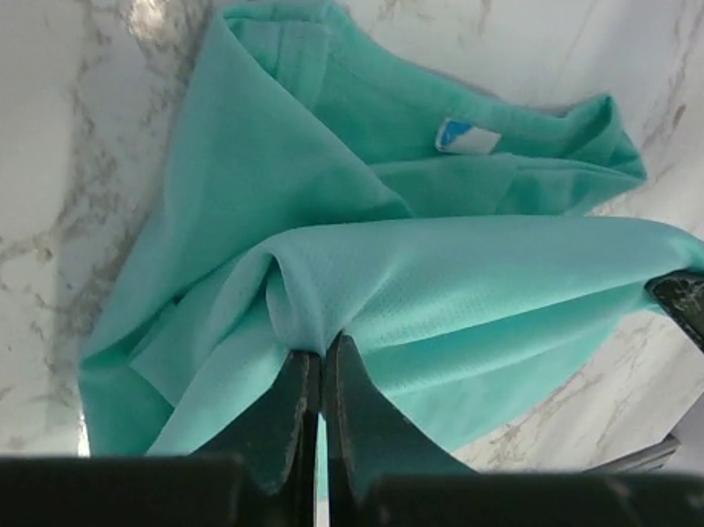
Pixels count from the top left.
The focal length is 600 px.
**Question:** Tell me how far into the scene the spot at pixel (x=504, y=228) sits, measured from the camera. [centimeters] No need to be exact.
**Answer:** The depth is 20 cm.

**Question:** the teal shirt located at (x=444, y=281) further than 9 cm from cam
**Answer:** Yes.

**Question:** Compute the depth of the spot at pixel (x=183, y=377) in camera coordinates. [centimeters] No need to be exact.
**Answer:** 20 cm or so.

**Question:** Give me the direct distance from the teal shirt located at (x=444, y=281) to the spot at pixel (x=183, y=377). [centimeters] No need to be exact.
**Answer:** I'd say 10 cm.

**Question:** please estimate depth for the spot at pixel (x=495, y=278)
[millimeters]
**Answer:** Roughly 183 mm from the viewpoint.

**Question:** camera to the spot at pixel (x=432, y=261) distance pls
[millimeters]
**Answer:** Depth: 174 mm.

